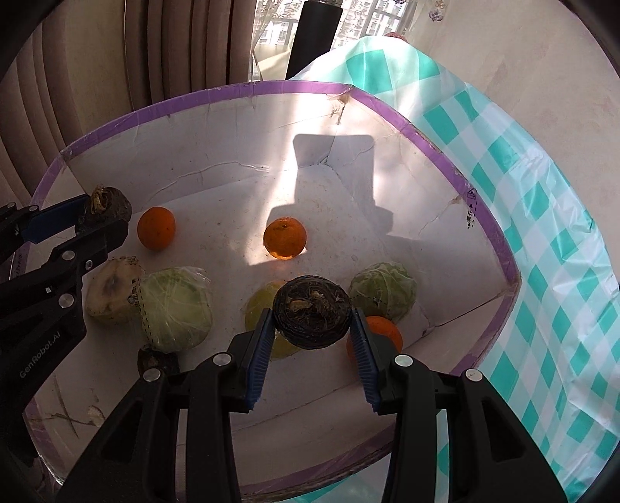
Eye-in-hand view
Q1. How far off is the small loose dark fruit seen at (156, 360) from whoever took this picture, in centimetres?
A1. approx. 13.4 centimetres

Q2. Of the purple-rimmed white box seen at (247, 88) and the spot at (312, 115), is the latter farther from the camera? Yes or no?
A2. yes

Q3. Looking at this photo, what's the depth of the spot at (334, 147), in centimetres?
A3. approx. 26.9 centimetres

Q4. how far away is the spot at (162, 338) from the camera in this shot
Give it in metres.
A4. approx. 0.134 metres

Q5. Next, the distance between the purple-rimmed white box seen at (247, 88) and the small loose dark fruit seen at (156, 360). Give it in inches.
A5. approx. 9.4 inches

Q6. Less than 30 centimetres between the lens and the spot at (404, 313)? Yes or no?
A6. yes

